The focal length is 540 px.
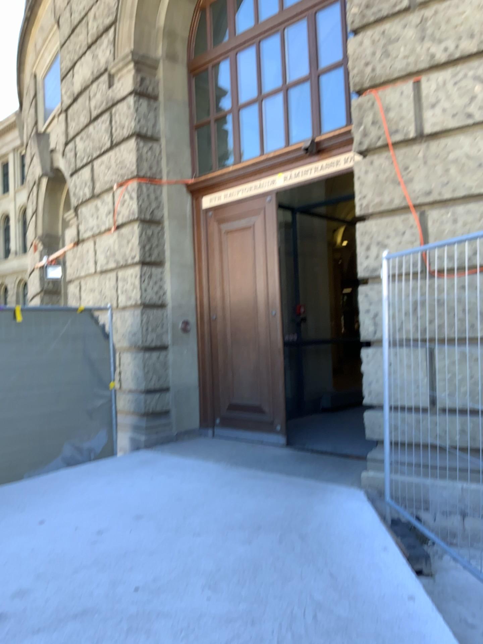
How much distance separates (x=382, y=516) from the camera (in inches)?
155

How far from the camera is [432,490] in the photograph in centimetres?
390

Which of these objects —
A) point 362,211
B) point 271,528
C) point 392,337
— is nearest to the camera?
point 271,528

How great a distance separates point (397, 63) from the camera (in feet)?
13.7

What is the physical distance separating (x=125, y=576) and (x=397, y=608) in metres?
1.50

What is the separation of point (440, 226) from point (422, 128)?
2.49 feet

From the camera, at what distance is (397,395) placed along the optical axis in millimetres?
4223

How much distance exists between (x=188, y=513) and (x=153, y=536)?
16.8 inches

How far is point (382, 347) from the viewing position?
4035 mm

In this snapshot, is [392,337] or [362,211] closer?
[392,337]

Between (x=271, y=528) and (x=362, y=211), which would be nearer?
(x=271, y=528)

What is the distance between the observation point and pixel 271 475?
190 inches

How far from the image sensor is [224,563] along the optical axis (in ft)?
10.5

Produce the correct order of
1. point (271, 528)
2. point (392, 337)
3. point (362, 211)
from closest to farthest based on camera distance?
point (271, 528), point (392, 337), point (362, 211)

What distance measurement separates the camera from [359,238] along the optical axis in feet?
14.4

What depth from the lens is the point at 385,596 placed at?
9.02 feet

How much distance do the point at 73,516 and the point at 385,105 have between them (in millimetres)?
3973

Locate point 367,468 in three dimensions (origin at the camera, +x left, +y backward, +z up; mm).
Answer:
(-1027, -4465, -1216)

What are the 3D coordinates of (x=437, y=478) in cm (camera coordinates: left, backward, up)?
(-141, -391, -114)

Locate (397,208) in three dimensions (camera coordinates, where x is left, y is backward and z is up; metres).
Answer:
(-1.19, -4.17, 0.86)

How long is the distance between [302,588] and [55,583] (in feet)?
4.55

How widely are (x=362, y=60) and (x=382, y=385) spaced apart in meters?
2.57
